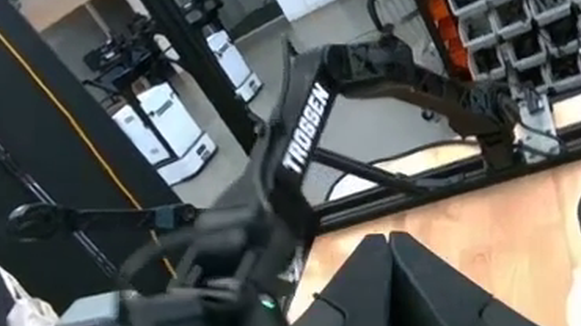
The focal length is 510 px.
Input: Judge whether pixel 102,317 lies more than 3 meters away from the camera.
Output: no
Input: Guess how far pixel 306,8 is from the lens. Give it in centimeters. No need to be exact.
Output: About 522 centimeters from the camera.
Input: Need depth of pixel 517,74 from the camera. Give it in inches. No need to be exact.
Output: I'd estimate 90 inches.
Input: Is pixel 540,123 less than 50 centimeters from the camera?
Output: no
